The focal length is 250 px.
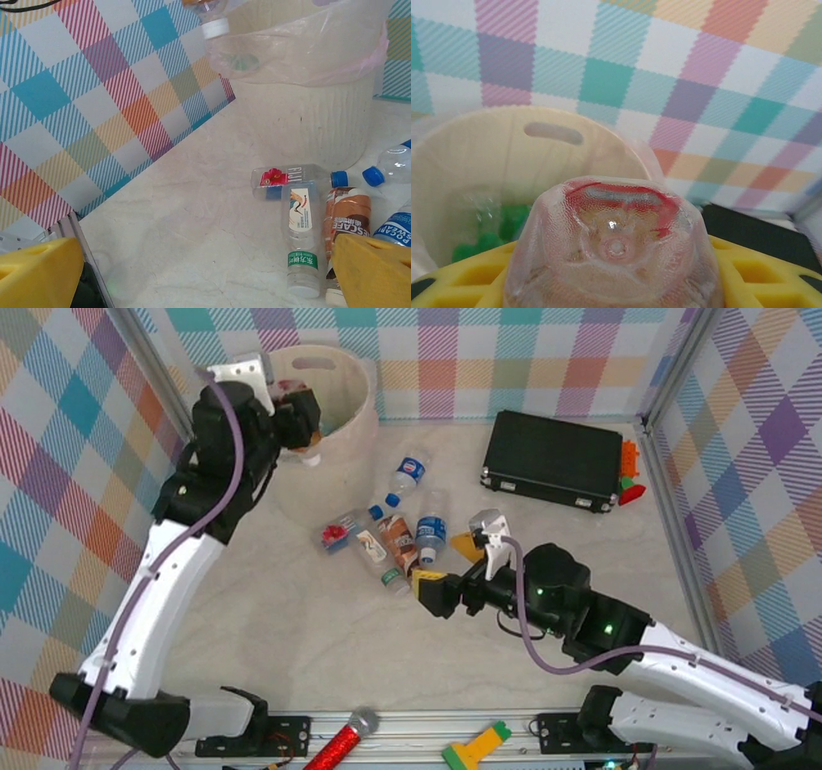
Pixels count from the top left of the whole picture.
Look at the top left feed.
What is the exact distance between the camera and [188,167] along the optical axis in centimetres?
66.2

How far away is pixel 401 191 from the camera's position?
405mm

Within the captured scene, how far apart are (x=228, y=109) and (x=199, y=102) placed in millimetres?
103

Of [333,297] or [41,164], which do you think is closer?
[333,297]

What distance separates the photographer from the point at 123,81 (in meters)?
0.675

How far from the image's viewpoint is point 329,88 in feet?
1.150

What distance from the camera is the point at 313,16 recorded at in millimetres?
288

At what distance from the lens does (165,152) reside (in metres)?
0.827

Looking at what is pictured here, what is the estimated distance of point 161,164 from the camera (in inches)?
28.25

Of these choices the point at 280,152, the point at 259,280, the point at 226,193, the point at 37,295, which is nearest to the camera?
the point at 37,295

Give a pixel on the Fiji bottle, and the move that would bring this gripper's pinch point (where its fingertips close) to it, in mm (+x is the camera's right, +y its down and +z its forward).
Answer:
(288, 176), offset (151, 4, 352)

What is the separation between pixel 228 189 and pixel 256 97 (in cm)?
22.4

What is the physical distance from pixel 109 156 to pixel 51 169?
147mm

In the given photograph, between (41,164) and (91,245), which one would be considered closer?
(91,245)

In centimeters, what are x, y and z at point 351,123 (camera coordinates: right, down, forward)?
(24.2, -5.1, 40.6)

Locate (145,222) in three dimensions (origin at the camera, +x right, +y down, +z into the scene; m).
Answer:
(-0.128, 0.151, 0.565)

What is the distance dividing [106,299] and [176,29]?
68.4cm

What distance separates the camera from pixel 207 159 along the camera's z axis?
25.84 inches
